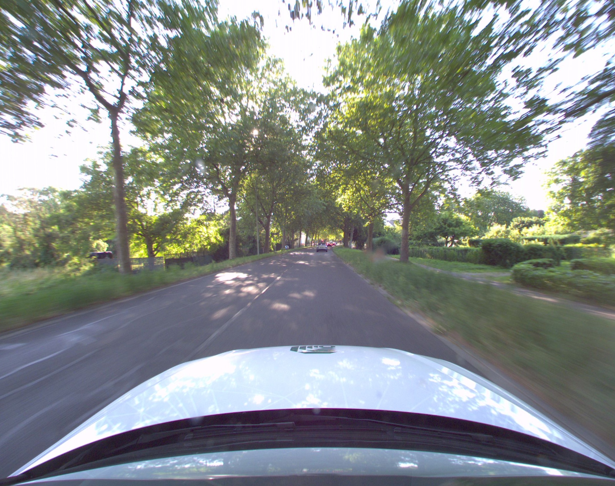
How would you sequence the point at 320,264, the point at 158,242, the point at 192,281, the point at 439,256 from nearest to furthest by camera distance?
1. the point at 192,281
2. the point at 320,264
3. the point at 158,242
4. the point at 439,256

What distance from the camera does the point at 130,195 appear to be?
85.2 ft

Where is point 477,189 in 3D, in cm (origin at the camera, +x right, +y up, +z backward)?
(1171, 365, -1889)

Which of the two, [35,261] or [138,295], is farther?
[35,261]

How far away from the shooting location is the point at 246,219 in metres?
37.0

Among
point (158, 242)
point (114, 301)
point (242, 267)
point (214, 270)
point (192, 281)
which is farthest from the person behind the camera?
point (158, 242)

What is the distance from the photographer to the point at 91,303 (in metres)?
6.97

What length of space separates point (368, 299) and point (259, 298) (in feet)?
9.67

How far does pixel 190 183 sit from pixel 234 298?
16186 millimetres

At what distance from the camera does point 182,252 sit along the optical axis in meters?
30.2

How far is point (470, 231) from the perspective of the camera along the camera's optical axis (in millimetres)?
40329

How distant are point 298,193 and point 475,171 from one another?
21090mm

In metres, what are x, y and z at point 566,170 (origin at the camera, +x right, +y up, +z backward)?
(8.42, 2.33, -8.86)

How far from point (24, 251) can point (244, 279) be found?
24.0 metres

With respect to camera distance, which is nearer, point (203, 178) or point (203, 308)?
point (203, 308)

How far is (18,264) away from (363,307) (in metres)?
31.6

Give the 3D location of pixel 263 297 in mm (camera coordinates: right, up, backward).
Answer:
(-1228, -1505, -7739)

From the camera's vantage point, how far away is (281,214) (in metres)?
43.8

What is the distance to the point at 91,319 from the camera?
5.68 m

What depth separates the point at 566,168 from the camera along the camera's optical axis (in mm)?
8863

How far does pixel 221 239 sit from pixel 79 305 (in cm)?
2668

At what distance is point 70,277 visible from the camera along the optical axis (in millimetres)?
18654

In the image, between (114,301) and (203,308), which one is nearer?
(203,308)
